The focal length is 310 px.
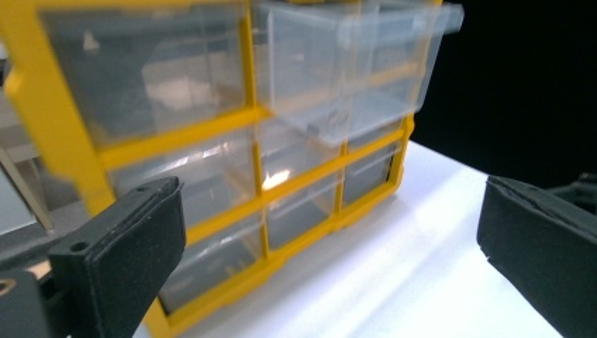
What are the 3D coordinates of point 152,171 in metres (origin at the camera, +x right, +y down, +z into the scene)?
(-0.104, 0.001, 0.218)

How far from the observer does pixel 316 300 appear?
0.34 meters

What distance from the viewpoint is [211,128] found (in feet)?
0.77

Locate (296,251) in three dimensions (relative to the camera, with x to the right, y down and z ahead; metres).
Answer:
(-0.003, 0.103, 0.385)

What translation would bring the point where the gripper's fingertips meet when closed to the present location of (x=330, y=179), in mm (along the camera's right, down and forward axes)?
(28, 5, 253)

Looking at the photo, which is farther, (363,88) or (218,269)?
(218,269)

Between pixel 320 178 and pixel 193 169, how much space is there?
15.6cm

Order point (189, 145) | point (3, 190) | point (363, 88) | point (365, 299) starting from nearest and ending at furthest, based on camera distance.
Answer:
point (363, 88) < point (189, 145) < point (365, 299) < point (3, 190)

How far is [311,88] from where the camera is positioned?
197 millimetres

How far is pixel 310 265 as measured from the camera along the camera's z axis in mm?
385

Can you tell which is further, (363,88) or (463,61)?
(463,61)

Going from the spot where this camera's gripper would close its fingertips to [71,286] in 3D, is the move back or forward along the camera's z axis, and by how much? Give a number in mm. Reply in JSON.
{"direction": "back", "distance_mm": 57}

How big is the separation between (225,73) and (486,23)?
3.724 ft

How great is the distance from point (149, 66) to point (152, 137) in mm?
47

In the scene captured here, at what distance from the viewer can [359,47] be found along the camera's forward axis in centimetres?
17.0

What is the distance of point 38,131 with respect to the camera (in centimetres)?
16.1

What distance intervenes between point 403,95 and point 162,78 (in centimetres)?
17.3

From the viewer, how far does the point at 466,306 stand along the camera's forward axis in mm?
341

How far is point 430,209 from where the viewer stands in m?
0.47

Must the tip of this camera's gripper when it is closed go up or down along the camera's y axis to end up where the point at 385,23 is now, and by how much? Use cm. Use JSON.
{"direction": "up", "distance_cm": 8.9}

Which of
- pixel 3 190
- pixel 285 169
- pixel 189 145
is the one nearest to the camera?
pixel 189 145

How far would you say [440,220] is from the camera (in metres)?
0.46

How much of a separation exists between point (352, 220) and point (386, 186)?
0.285 feet

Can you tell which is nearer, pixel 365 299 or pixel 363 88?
pixel 363 88

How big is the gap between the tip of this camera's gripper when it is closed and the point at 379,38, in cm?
10.6

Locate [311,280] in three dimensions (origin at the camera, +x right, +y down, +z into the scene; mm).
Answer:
(16, 134, 366)

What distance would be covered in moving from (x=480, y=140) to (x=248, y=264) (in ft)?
3.90
